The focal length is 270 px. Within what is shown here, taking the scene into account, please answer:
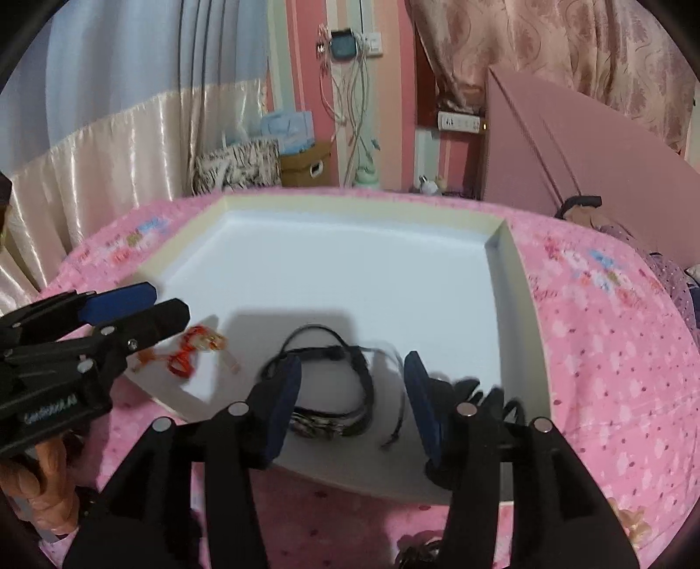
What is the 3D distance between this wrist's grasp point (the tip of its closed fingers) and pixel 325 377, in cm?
3.7

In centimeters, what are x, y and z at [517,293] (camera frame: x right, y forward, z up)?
(12.1, 17.1, -0.4)

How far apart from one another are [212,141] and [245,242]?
24.16 inches

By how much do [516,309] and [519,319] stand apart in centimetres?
1.1

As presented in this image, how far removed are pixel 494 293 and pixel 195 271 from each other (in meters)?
0.283

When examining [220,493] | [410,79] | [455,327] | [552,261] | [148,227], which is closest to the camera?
[220,493]

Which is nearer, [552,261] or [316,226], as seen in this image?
[552,261]

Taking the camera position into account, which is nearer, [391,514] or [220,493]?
[220,493]

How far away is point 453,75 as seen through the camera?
61.6cm

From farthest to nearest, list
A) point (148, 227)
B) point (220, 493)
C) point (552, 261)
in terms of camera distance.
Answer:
point (148, 227)
point (552, 261)
point (220, 493)

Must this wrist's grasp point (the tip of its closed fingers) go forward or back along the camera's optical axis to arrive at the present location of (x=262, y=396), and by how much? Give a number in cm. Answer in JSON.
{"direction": "back", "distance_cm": 4.2}

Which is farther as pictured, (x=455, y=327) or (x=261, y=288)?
(x=261, y=288)

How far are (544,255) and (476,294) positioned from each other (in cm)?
10.4

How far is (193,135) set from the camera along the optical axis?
52.8 centimetres

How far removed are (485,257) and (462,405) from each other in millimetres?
199

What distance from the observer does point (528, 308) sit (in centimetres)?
15.0

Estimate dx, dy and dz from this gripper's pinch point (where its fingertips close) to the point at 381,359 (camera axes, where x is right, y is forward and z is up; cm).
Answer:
(1.8, 3.6, -0.8)

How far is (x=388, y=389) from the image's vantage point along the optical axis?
149mm

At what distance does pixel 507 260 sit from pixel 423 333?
0.103m

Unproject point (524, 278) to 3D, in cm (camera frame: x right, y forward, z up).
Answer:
(12.4, 16.5, 0.7)

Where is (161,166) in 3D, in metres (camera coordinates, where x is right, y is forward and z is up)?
(-0.434, 0.458, 0.276)

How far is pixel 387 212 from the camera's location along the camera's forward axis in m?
0.264

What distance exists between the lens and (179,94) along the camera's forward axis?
0.396m

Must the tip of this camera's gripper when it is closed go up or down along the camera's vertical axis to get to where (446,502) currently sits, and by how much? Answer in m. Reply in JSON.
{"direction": "down", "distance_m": 0.070}

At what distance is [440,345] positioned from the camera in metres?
0.170

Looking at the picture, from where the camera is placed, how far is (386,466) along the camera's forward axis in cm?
11.5

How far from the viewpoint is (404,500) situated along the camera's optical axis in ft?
0.329
